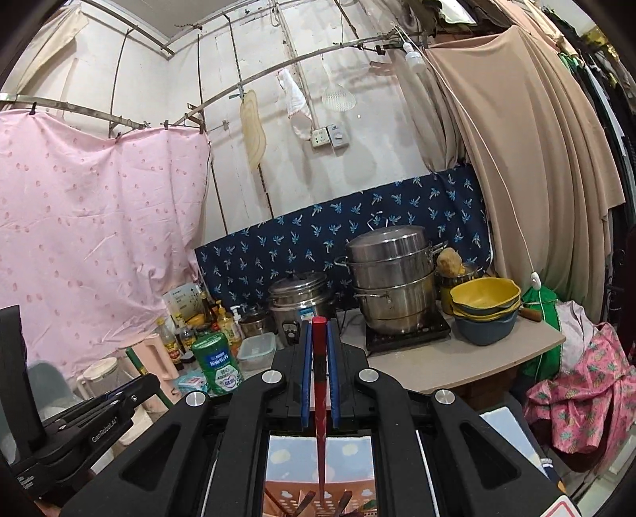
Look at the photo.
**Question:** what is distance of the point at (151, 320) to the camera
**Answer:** Looks like 86.0 centimeters.

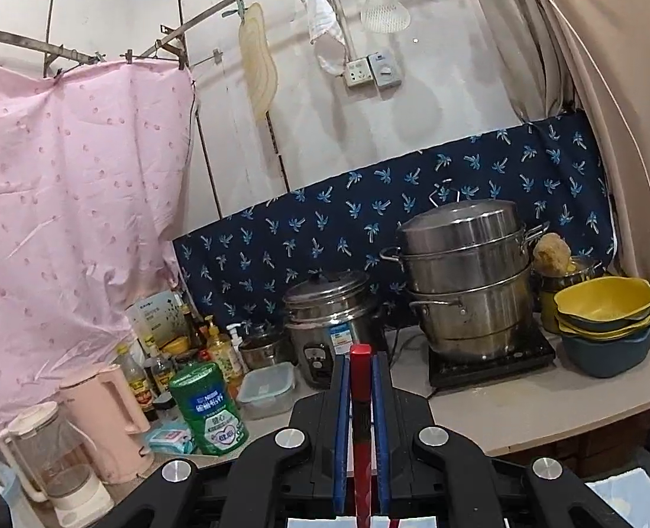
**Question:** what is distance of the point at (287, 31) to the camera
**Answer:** Looks like 112.6 centimeters.

